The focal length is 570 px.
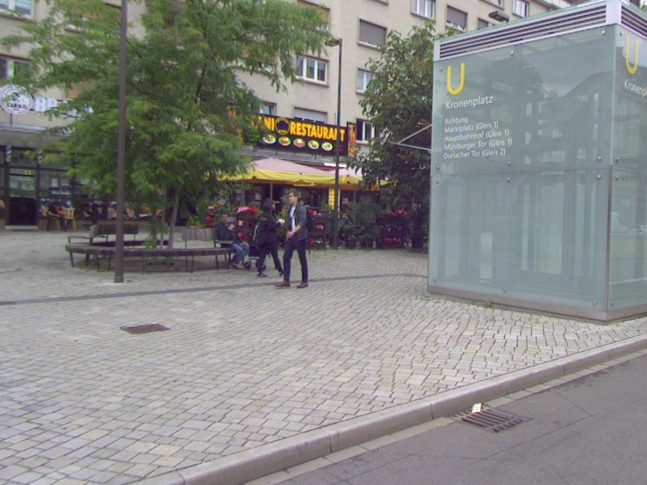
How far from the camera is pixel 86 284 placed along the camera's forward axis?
35.0 feet

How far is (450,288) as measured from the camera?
9.83 metres

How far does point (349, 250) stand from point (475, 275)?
398 inches

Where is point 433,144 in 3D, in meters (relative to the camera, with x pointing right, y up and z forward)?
(1.98, 1.69, 10.03)

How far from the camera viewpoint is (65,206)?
23984 mm

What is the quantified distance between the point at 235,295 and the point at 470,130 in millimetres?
4844

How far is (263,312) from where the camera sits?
8.65 meters

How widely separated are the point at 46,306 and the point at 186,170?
15.6 feet

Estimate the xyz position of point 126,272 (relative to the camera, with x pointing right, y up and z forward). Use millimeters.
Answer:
(-3999, -574, 12278)

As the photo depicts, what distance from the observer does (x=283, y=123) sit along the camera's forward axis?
27325 mm

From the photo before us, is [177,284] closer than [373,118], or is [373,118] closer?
[177,284]

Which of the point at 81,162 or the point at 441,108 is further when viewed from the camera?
the point at 81,162

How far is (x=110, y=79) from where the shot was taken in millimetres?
12373

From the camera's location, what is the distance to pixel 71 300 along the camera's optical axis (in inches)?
364

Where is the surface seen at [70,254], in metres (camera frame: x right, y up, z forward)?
(-5.44, -0.24, 13.05)

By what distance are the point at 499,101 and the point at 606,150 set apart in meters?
2.02

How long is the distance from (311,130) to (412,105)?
11591 millimetres

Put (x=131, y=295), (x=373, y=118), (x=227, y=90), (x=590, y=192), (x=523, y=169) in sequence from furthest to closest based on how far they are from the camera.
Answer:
(x=373, y=118) > (x=227, y=90) > (x=131, y=295) > (x=523, y=169) > (x=590, y=192)

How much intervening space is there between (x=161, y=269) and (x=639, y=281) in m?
9.50

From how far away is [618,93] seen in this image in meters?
7.44

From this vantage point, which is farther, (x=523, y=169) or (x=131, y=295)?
(x=131, y=295)

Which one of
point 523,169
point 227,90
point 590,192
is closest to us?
point 590,192

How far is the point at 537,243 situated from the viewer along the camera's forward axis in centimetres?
840
